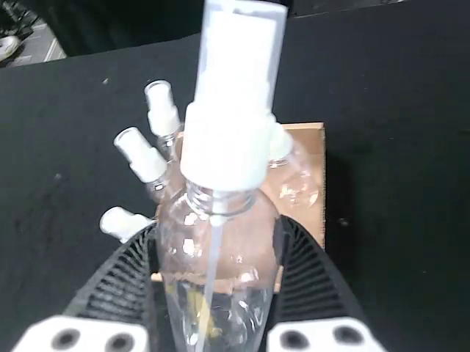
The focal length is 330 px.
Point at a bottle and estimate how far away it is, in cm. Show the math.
Pixel: (147, 164)
Endpoints: (134, 172), (160, 155)
Apparent size = √((160 − 134)² + (172 − 155)²) = 31 px
True size ≈ 2.5 cm
Depth = focal length × true size ÷ apparent size = 330 × 2.5 ÷ 31 = 26.6 cm
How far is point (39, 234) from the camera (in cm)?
43.9
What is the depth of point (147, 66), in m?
0.48
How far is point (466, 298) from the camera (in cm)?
26.2
